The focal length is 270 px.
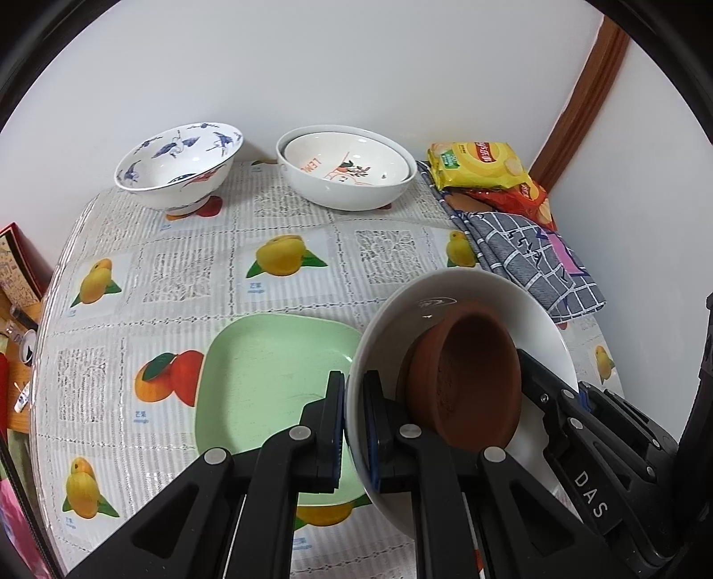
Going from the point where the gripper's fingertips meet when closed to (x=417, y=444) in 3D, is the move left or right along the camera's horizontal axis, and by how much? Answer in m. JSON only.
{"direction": "right", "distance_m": 0.019}

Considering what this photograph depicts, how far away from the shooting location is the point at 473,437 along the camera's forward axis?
11.3cm

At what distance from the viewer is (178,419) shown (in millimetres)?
189

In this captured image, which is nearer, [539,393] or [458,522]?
[458,522]

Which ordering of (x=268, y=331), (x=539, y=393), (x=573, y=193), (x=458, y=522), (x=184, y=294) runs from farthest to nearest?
1. (x=573, y=193)
2. (x=184, y=294)
3. (x=268, y=331)
4. (x=539, y=393)
5. (x=458, y=522)

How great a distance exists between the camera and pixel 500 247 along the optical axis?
32.4 centimetres

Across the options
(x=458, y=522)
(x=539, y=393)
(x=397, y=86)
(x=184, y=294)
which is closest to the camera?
(x=458, y=522)

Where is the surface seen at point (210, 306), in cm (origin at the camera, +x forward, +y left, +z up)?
(24.8, 14.1, 0.3)

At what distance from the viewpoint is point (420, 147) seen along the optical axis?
1.503 feet

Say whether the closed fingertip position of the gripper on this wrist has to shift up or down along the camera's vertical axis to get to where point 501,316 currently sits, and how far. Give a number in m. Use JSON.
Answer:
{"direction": "up", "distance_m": 0.031}

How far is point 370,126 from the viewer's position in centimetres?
40.3

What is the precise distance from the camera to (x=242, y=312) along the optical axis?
10.02 inches

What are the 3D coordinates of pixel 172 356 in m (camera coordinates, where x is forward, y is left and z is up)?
(0.215, 0.168, -0.043)

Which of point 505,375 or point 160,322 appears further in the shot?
point 160,322

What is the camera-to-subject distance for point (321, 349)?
0.756 ft

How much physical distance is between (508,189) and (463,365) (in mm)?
451

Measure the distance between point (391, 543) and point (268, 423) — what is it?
15.1 centimetres

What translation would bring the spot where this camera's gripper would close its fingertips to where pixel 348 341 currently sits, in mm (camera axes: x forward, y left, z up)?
(97, 3, 9)

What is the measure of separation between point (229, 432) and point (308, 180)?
0.269 meters

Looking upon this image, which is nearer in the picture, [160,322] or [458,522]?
[458,522]

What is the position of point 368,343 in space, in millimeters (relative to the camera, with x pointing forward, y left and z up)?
(93, -5, -11)

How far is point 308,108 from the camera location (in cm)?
34.8

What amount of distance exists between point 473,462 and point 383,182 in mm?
403

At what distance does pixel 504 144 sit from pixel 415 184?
197 millimetres

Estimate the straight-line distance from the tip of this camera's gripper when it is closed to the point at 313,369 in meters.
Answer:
0.101

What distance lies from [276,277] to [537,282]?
31.4 centimetres

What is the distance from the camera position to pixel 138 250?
10.24 inches
